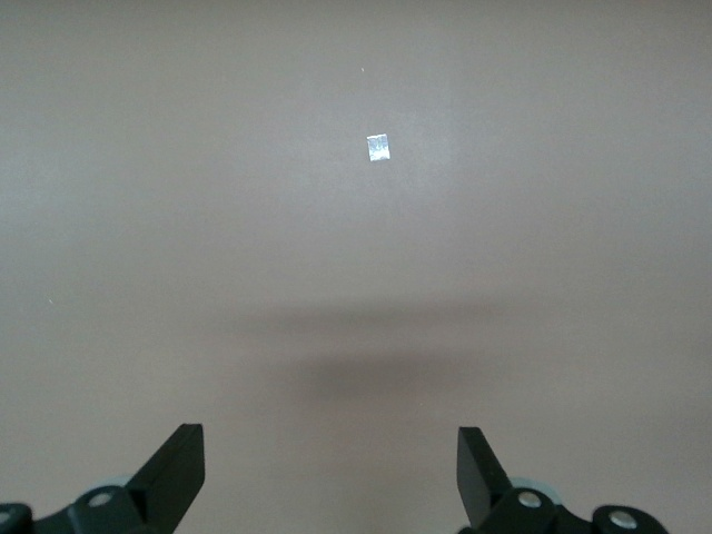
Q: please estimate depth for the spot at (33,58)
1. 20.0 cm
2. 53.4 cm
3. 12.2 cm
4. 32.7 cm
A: 2. 53.4 cm
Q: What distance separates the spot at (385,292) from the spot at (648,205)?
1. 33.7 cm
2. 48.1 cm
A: 1. 33.7 cm
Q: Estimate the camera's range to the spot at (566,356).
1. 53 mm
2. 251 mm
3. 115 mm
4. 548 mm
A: 4. 548 mm
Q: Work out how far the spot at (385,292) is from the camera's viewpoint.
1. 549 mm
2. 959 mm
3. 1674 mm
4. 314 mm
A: 1. 549 mm
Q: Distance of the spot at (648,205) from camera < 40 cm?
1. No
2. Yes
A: 1. No
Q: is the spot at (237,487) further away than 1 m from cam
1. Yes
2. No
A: 2. No
